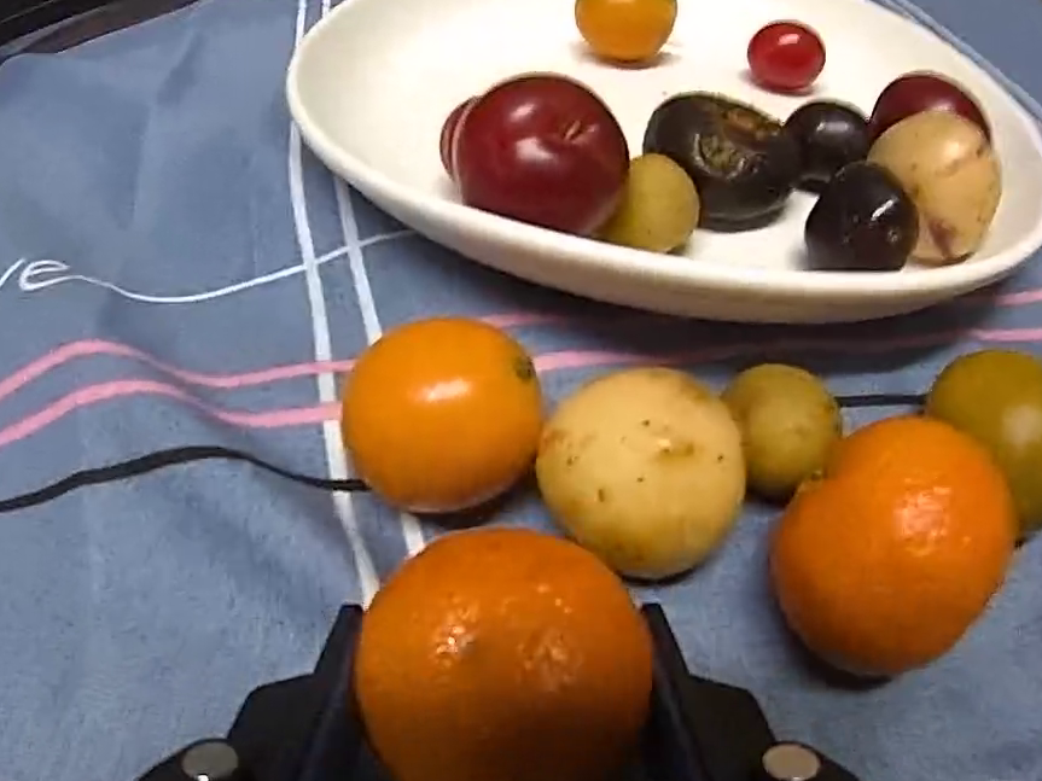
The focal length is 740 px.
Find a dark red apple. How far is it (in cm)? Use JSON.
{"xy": [541, 153], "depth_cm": 14.5}
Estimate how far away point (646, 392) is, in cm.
12.5
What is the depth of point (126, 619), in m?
0.131
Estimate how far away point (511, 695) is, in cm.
9.1
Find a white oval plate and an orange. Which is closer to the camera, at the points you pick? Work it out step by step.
White oval plate: at (379, 73), depth ≈ 23.7 cm
Orange: at (507, 650), depth ≈ 9.3 cm
Compare the depths: 9.3 < 23.7
Closer to the camera: orange
